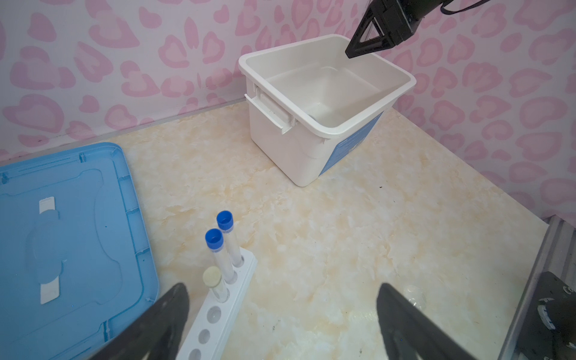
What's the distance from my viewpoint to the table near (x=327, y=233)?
Close to 39.0 centimetres.
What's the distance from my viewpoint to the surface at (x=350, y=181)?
Close to 47.4 centimetres.
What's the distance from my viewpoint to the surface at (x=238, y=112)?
Close to 55.0 centimetres.
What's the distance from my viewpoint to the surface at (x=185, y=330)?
Close to 27.4 centimetres.
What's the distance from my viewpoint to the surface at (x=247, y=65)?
Close to 37.6 centimetres.
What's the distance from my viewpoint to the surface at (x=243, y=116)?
Close to 54.3 centimetres.
